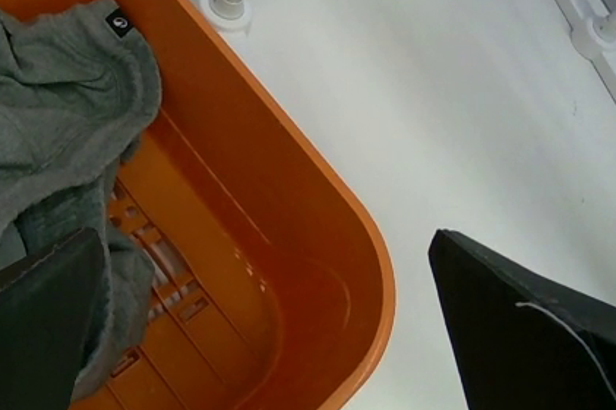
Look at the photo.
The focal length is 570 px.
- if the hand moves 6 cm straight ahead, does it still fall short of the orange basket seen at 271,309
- yes
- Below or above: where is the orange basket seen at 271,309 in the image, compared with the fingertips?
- below
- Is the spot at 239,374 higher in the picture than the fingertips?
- no
